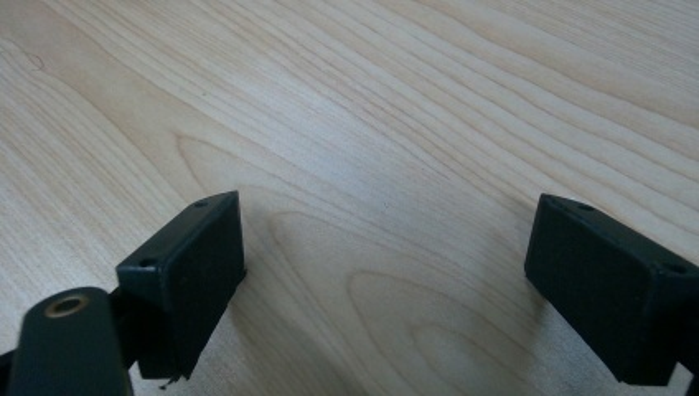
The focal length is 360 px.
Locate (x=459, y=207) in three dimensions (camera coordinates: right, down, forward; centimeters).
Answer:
(3.4, 0.3, 10.9)

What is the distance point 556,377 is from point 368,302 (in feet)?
0.16

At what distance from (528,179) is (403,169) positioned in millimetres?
40

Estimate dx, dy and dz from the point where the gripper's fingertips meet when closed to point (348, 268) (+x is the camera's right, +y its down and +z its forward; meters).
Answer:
(-0.009, 0.013, -0.012)

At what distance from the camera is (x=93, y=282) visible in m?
0.10

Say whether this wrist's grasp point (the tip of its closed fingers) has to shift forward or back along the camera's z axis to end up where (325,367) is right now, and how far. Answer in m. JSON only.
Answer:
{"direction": "back", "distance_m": 0.024}

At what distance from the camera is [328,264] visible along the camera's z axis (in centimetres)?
10.1

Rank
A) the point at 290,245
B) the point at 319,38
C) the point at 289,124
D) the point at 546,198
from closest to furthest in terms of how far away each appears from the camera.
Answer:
1. the point at 546,198
2. the point at 290,245
3. the point at 289,124
4. the point at 319,38

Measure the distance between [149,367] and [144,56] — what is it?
0.12 metres

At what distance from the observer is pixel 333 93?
0.431ft

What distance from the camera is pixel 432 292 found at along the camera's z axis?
0.319 ft

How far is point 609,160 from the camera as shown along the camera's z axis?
11.7 centimetres

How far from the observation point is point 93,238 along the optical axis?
105mm

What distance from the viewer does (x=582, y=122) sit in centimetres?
12.4

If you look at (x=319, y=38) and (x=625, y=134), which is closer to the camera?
(x=625, y=134)

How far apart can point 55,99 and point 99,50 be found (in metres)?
0.03

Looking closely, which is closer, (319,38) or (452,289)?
(452,289)

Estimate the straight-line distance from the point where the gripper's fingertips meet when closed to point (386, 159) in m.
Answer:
0.02

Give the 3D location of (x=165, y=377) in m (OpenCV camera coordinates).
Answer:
(-0.033, 0.032, 0.063)

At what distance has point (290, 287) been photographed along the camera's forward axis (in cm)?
9.8

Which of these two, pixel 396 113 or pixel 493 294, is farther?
pixel 396 113

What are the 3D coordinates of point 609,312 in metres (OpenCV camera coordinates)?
(0.047, 0.021, 0.065)

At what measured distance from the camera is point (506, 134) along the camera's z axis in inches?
4.81

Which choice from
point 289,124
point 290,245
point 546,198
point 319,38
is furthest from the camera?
point 319,38

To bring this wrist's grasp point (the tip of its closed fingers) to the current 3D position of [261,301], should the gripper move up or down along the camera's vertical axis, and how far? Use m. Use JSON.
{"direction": "down", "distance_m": 0.021}

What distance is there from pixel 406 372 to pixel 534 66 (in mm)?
120

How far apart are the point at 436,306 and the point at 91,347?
0.08 metres
